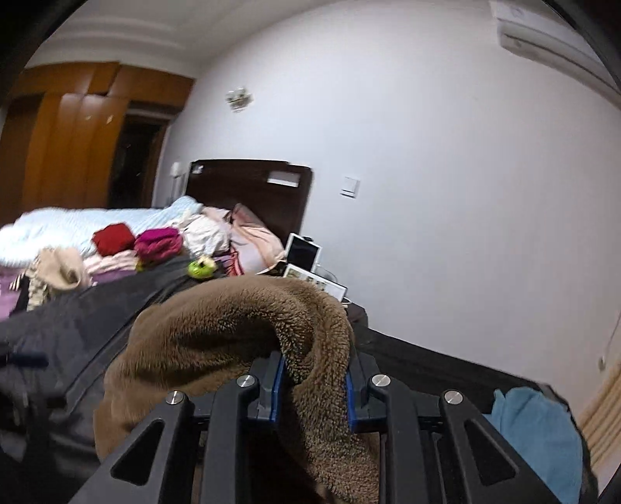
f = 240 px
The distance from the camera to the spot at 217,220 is 155 cm.
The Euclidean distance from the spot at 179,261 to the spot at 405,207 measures 93 cm.
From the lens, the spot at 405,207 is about 101 cm away.
